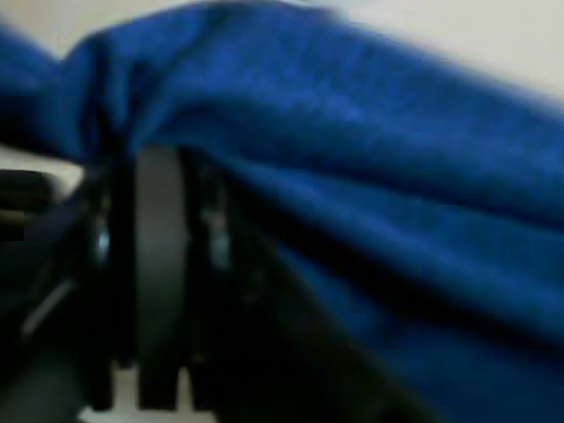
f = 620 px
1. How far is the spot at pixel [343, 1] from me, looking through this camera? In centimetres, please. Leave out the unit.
39
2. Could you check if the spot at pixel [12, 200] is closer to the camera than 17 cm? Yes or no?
No
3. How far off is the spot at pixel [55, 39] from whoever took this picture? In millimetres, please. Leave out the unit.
461
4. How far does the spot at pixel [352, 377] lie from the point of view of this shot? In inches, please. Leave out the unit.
3
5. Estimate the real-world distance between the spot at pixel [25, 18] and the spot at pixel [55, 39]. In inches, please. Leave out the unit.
2
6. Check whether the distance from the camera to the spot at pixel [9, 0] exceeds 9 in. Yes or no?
Yes
